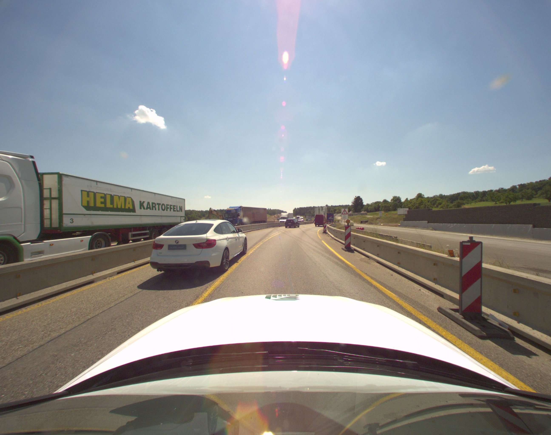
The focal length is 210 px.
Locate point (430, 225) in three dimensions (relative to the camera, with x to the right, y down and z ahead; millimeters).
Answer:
(35388, 2243, 48378)

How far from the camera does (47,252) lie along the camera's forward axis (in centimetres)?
765

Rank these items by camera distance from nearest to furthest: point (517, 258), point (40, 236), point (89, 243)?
1. point (40, 236)
2. point (89, 243)
3. point (517, 258)

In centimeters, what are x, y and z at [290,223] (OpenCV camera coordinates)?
(189, 119, 3357)

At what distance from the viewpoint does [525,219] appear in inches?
1176

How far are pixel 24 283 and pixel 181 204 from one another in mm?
15513

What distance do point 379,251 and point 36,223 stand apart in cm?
1220

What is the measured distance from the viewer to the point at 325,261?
740 cm

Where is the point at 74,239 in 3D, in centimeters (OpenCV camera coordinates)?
(-918, 102, 923)

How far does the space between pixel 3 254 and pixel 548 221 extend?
48.9 m

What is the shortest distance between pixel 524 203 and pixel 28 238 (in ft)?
163

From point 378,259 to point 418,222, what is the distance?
182ft

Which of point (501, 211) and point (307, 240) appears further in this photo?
point (501, 211)

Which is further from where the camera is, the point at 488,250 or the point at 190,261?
the point at 488,250

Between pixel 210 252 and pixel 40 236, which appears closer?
pixel 210 252

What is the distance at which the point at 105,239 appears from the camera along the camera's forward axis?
33.6 feet

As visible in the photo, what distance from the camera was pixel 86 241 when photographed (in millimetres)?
9236

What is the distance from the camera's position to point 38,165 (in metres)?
7.53

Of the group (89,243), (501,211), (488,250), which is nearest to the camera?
(89,243)

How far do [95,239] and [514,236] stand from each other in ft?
148

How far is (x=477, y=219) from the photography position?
37.1m

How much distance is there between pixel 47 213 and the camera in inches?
303

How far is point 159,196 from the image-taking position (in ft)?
50.1
